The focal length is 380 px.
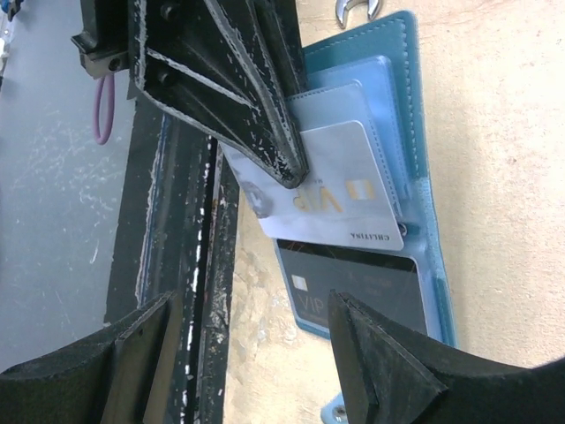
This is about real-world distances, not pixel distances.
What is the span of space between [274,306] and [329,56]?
0.571 feet

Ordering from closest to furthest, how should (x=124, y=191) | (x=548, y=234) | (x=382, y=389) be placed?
(x=382, y=389), (x=548, y=234), (x=124, y=191)

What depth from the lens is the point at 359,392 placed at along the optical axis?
10.3 centimetres

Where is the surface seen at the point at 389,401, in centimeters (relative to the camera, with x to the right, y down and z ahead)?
(2.2, 4.0, 8.1)

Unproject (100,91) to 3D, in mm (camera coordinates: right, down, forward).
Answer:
(-218, -144, 444)

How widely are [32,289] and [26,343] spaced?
62 millimetres

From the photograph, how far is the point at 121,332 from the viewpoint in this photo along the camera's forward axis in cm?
9.5

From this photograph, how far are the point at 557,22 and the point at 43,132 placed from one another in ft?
1.85

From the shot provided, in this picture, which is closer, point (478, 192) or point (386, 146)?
point (386, 146)

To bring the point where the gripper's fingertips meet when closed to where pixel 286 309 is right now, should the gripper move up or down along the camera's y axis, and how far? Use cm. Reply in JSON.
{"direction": "down", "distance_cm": 2.9}

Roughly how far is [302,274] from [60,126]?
43.3 cm

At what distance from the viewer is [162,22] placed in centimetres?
14.3

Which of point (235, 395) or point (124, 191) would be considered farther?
point (124, 191)

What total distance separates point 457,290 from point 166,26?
191 millimetres

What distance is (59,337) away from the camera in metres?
0.39

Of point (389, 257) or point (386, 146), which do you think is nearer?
point (386, 146)

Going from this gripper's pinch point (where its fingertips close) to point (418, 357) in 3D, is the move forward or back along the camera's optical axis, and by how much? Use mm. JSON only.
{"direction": "back", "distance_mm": 66}

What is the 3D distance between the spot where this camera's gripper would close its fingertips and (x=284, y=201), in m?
0.06

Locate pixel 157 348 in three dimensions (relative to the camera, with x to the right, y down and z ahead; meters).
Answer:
(-0.036, 0.039, 0.108)

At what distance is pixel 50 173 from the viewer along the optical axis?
0.47 m

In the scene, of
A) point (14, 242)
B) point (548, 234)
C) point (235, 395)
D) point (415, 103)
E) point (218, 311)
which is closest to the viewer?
point (415, 103)

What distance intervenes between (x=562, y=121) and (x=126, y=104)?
38.4 centimetres

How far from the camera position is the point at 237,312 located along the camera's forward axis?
28.4 cm

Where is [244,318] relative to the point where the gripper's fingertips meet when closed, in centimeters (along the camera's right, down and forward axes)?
(-1.7, 4.1, 13.4)

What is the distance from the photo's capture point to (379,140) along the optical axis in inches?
5.31

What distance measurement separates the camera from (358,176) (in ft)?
0.47

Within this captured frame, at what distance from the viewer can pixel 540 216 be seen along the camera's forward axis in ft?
0.65
